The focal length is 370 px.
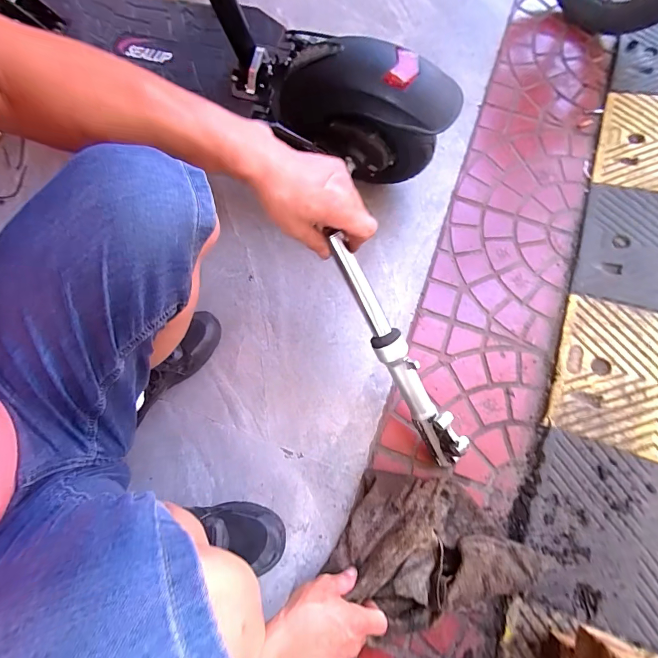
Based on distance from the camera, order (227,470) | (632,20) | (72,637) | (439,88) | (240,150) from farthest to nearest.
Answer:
(632,20), (227,470), (439,88), (240,150), (72,637)

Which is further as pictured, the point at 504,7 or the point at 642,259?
the point at 504,7

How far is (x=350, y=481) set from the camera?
1.914ft

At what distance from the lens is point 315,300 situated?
68.6 cm

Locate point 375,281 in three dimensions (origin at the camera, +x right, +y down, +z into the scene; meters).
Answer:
(0.087, -0.089, 0.685)

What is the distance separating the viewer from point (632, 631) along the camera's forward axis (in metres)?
0.500

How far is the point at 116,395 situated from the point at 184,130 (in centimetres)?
27.0

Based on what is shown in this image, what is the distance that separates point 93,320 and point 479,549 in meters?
0.562

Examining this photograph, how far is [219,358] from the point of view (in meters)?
0.675

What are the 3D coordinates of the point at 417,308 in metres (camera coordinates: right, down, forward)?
(0.159, -0.036, 0.659)

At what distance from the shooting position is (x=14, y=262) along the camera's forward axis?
0.974 feet

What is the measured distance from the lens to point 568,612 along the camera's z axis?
518 mm

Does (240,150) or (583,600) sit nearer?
(240,150)

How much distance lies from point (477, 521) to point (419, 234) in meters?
0.500

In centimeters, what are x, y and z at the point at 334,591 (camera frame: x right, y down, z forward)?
(0.7, 33.9, 47.5)

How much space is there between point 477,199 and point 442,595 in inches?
26.43

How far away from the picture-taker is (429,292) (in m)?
0.666

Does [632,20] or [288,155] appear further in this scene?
[632,20]

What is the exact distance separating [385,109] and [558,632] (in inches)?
29.53

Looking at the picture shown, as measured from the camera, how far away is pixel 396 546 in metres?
0.522

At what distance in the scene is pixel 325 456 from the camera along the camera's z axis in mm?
597

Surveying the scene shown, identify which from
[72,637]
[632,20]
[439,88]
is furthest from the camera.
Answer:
[632,20]

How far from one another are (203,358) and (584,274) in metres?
0.708
